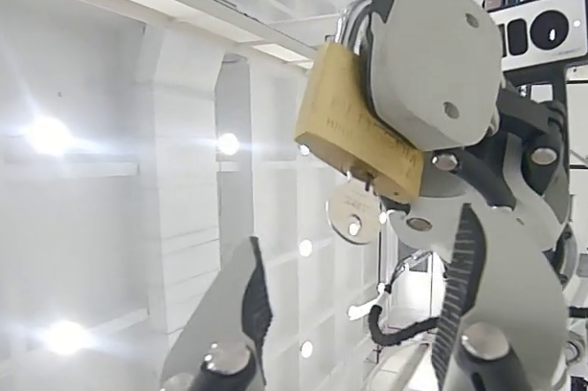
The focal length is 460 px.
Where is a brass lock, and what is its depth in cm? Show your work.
Position in the image: (353, 115)
Edges: (306, 86), (423, 160)
Apparent size = sqrt((423 - 306)**2 + (160 - 86)**2) = 138 px
Real size ~ 4.4 cm
Depth = focal length * real size / apparent size = 460 * 4.4 / 138 = 14.7 cm
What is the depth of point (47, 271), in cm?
274.1
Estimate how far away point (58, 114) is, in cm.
275.4
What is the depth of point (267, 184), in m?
4.710
